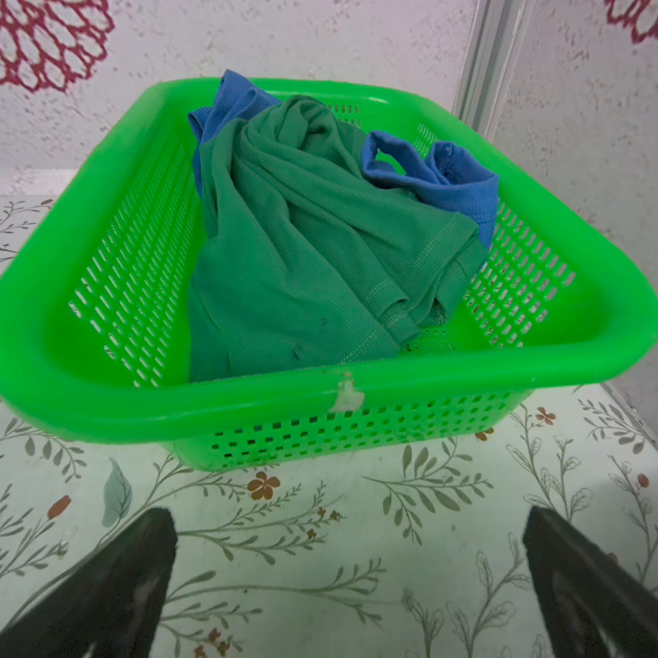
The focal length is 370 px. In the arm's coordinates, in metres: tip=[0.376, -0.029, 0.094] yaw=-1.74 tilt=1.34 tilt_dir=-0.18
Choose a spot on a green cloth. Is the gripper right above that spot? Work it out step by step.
Green cloth: at (332, 266)
Spot straight below the gripper: (336, 623)
Gap right in the picture ≈ -0.008 m
Gap up in the picture ≈ 0.155 m
Picture right, in the arm's axes = (cos(yaw), sin(yaw)) = (cos(-1.74), sin(-1.74)) = (-0.168, -0.986)
Picture up, in the arm's axes = (-sin(yaw), cos(yaw)) = (0.986, -0.168)
Move = gap right × picture right + gap up × picture up = -0.008 × (-0.168, -0.986) + 0.155 × (0.986, -0.168) = (0.154, -0.018) m
Goal = tip + move = (0.376, -0.029) + (0.154, -0.018) = (0.530, -0.047) m
Length of the move = √(0.154² + (-0.018)²) = 0.155 m
Lined up (within 0.02 m)? 0.155 ≥ 0.02, so no
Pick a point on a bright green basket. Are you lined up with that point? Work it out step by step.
Bright green basket: at (559, 318)
Spot straight below the gripper: (336, 623)
Gap right in the picture ≈ 0.114 m
Gap up in the picture ≈ 0.110 m
Picture right, in the arm's axes = (cos(yaw), sin(yaw)) = (cos(-1.74), sin(-1.74)) = (-0.168, -0.986)
Picture up, in the arm's axes = (-sin(yaw), cos(yaw)) = (0.986, -0.168)
Move = gap right × picture right + gap up × picture up = 0.114 × (-0.168, -0.986) + 0.110 × (0.986, -0.168) = (0.089, -0.131) m
Goal = tip + move = (0.376, -0.029) + (0.089, -0.131) = (0.465, -0.160) m
Length of the move = √(0.089² + (-0.131)²) = 0.158 m
Lined up (within 0.02 m)? 0.158 ≥ 0.02, so no
